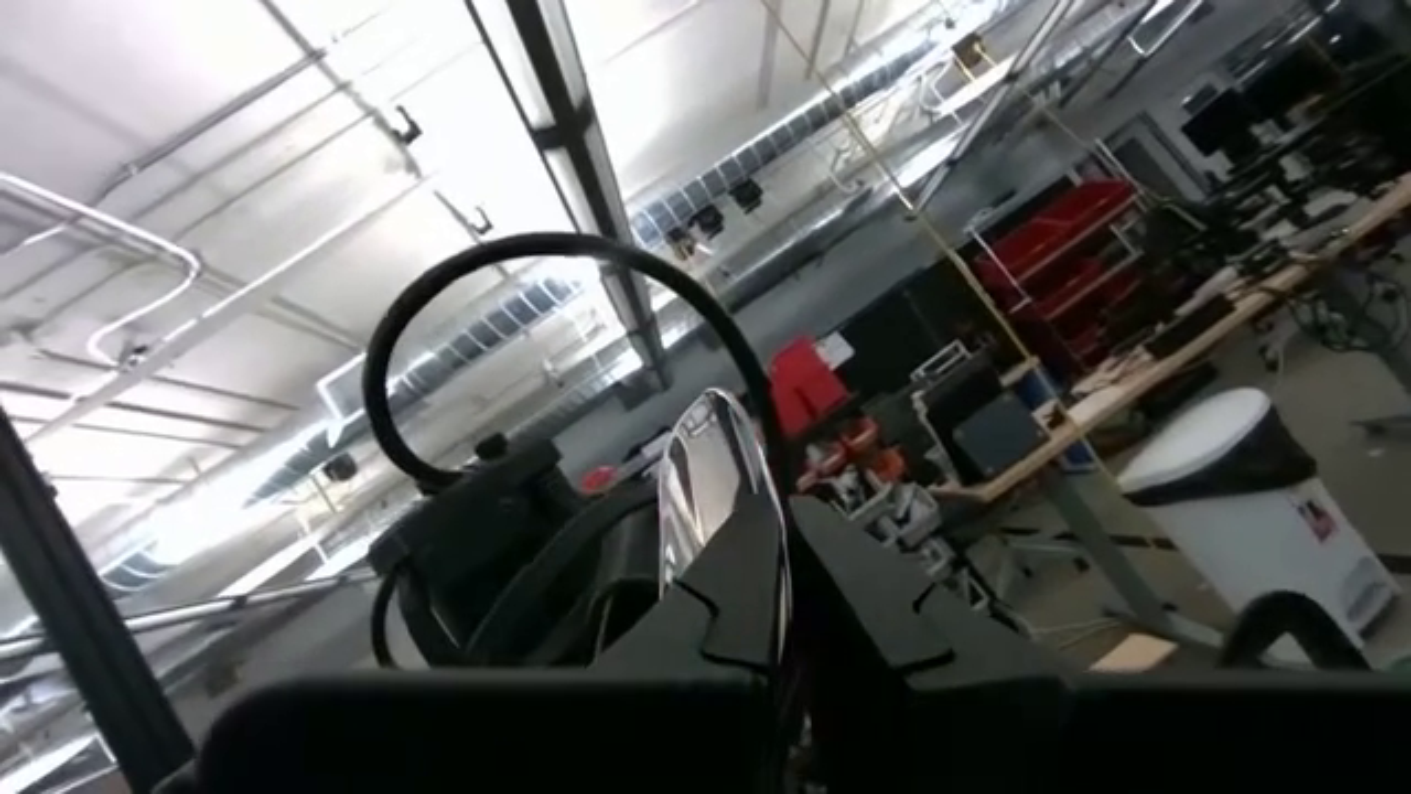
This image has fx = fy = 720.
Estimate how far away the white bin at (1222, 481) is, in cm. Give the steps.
Actual size ≈ 36.4 cm
Edge pixels: (1211, 583), (1319, 482)
Size in the image = √((1319 − 1211)² + (583 − 482)²) = 148 px
Depth = focal length × actual size / size in the image = 720 × 36.4 / 148 = 177.1 cm
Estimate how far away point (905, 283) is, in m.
4.978
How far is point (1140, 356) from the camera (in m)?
2.314
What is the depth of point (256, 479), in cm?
395.9
